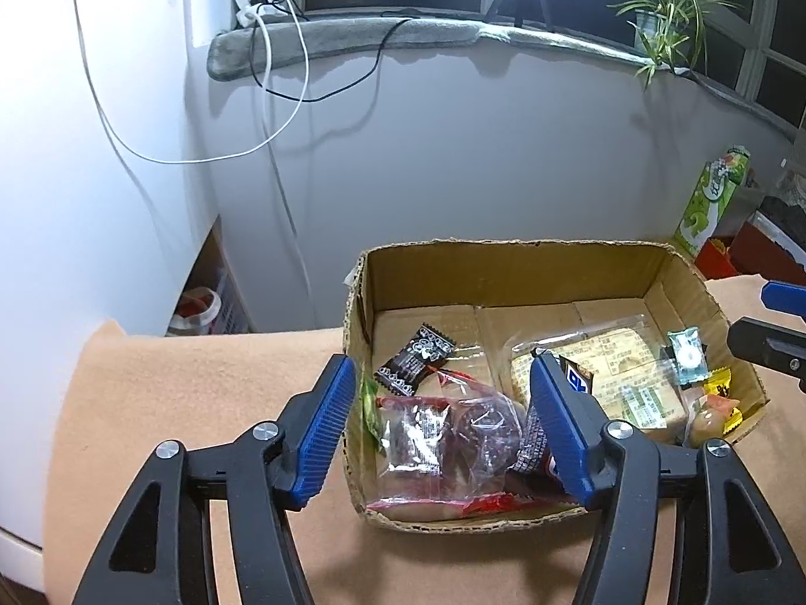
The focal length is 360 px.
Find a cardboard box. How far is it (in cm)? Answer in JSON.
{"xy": [486, 294], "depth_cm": 26.6}
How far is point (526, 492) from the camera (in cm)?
12.1
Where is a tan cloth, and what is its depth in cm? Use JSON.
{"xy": [345, 556], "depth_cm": 13.7}
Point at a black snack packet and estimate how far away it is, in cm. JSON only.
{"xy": [428, 349], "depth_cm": 22.5}
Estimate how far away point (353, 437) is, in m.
0.146
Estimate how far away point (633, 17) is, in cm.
53.5
